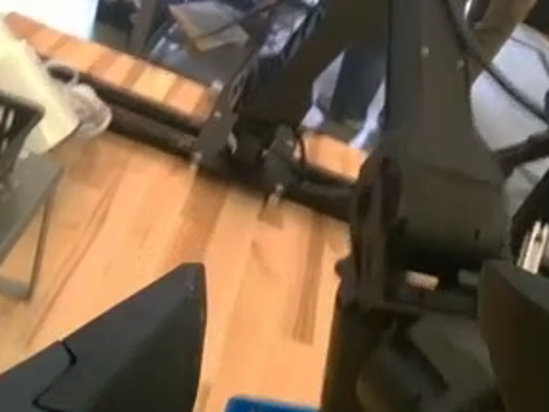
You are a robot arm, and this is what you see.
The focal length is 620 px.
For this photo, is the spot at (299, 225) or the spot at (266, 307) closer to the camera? The spot at (266, 307)
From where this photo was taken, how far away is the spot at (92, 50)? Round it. About 0.90 m
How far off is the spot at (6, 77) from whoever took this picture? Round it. About 0.56 m
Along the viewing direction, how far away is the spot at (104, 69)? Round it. About 0.87 m
